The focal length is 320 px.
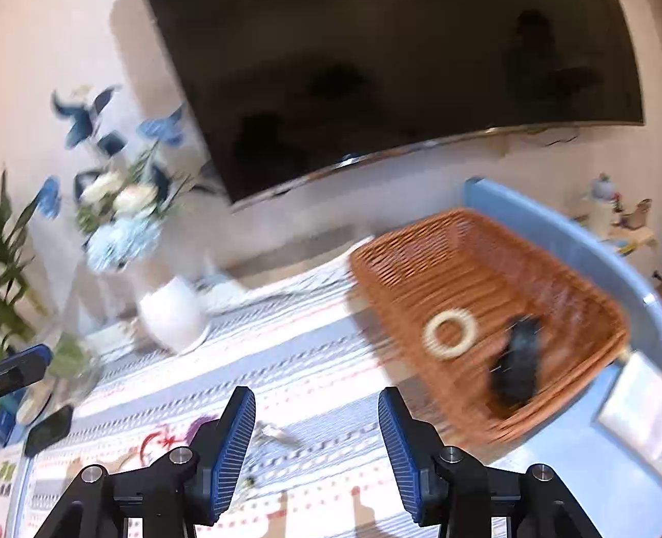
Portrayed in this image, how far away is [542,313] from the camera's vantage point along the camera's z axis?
27.6 centimetres

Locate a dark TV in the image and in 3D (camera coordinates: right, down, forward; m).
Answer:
(403,64), at (0.091, -0.259, 0.329)

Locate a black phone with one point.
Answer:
(49,430)

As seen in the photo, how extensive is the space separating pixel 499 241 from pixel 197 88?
393mm

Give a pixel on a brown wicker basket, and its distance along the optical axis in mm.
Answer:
(475,274), 366 mm

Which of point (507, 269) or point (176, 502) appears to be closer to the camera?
point (176, 502)

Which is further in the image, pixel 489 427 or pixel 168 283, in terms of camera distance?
pixel 168 283

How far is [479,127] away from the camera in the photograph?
1.262ft

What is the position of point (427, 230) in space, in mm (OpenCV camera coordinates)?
(126, -52, 402)

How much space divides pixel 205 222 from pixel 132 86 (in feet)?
0.850

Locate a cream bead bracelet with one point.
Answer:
[450, 333]

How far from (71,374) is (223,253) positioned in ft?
1.197

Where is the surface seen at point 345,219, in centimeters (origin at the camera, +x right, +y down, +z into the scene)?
(2.5, -8.4, 52.8)

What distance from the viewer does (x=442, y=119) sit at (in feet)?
1.221

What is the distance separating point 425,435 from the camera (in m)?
0.081

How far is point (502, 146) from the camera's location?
50.9cm

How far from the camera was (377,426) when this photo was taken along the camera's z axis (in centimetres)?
26.0

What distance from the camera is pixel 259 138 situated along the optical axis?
34.5 cm

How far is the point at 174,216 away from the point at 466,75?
48.2 cm

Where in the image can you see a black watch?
(517, 364)

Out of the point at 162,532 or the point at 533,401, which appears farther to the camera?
the point at 533,401

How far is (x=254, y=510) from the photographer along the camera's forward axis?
0.700 feet
